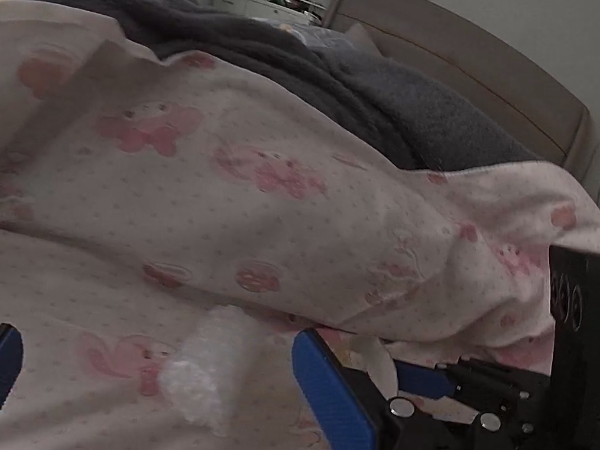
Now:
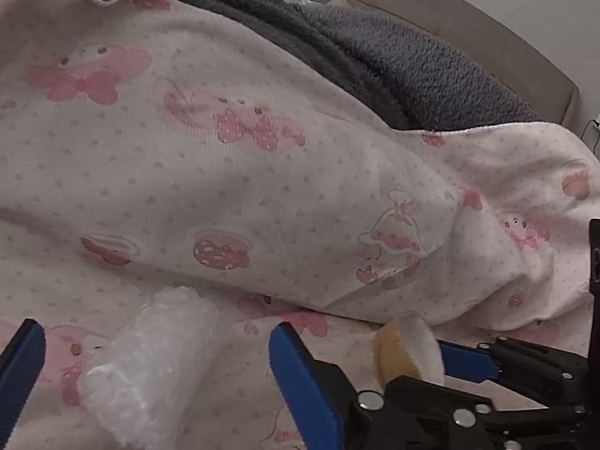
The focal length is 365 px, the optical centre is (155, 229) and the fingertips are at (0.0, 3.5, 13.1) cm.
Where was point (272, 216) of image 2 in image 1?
[298, 249]
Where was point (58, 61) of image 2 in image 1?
[123, 113]
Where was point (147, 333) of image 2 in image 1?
[210, 339]
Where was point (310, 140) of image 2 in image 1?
[330, 188]
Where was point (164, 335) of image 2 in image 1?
[222, 341]
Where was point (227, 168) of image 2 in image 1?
[265, 211]
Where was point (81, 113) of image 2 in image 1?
[148, 163]
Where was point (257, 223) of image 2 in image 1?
[286, 255]
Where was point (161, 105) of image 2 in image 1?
[212, 158]
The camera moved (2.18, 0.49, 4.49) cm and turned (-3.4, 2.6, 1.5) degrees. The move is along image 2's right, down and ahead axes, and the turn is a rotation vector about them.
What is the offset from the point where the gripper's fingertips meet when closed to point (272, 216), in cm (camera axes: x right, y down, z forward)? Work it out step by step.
Match in image 1: (298, 249)
Lens distortion: small
With the camera's turn undone = (298, 249) rotated by (3.4, -2.6, -1.5) degrees = (279, 224)
Parallax in y = 224 - 216 = 8 px, too small to triangulate
Depth by eye ≈ 17.5 cm
Right of the camera ≈ 5.8 cm
Down from the camera ≈ -0.7 cm
From the fingertips = (right, down, depth) - fingertips = (5.8, -0.7, 17.5) - (0.0, 3.5, 13.1) = (5.8, -4.2, 4.4) cm
If I closed now, would that point be between the fingertips? no
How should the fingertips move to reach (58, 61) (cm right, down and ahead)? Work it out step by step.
Match in image 1: (123, 113)
Lens distortion: too large to triangulate
Depth by eye ≈ 18.4 cm
Right of the camera ≈ -5.4 cm
Down from the camera ≈ -9.4 cm
From the fingertips = (right, down, depth) - fingertips = (-5.4, -9.4, 18.4) - (0.0, 3.5, 13.1) = (-5.4, -12.9, 5.3) cm
If I closed now, would that point be between the fingertips? no
